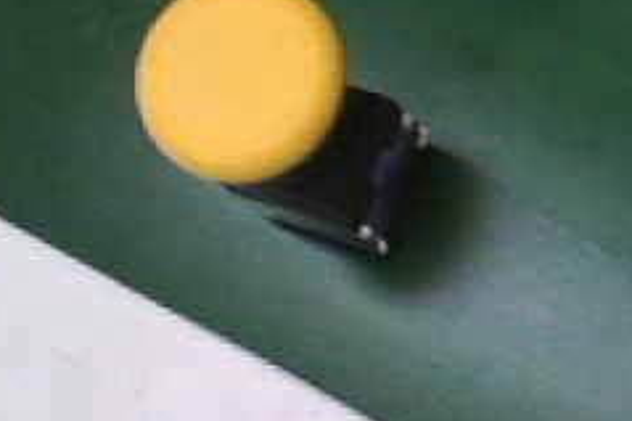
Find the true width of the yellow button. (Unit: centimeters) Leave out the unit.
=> 3.6
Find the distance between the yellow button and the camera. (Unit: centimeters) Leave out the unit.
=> 21.8
